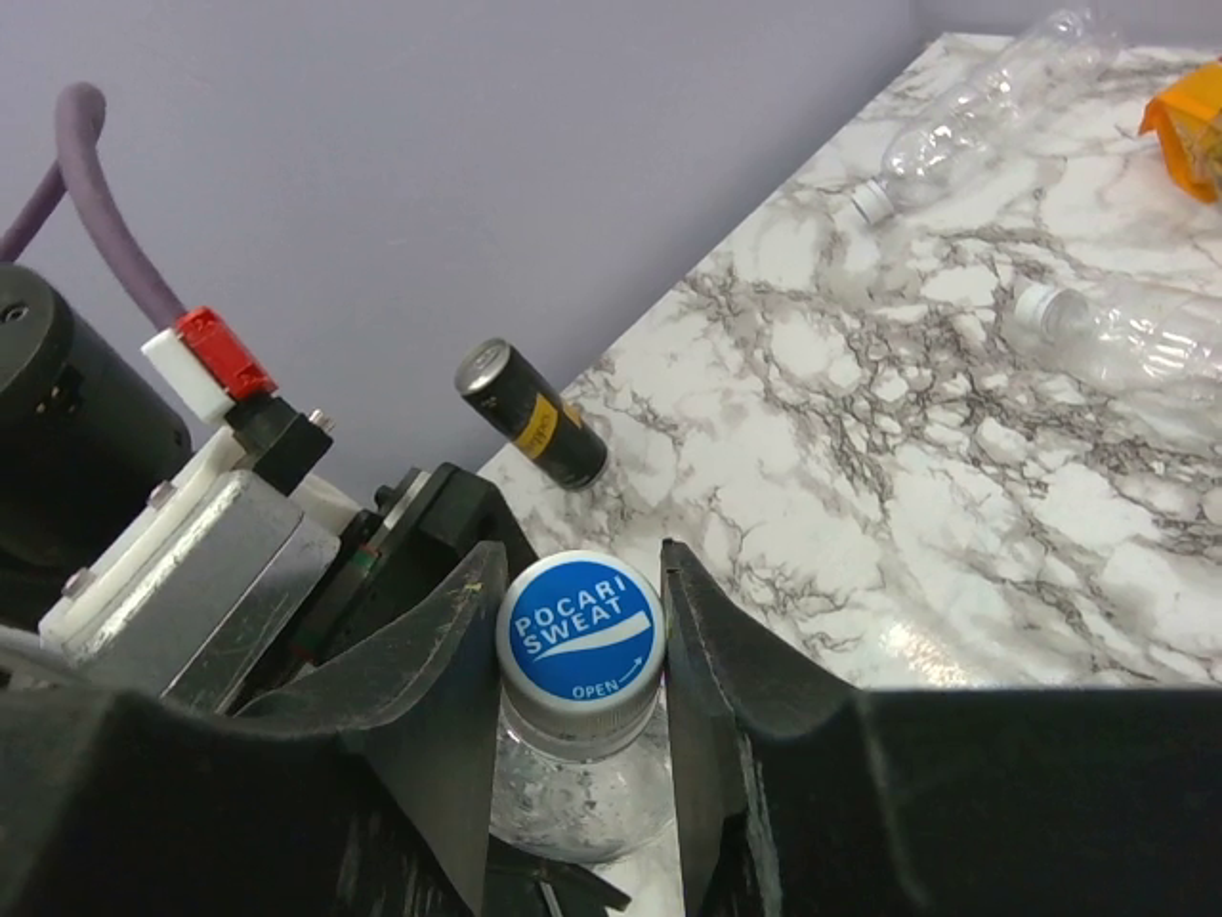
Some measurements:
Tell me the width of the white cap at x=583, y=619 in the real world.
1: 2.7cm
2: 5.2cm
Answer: 1
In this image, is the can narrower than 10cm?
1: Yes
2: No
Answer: 1
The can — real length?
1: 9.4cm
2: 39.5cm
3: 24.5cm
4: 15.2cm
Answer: 4
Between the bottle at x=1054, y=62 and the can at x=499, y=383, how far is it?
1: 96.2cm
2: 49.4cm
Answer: 2
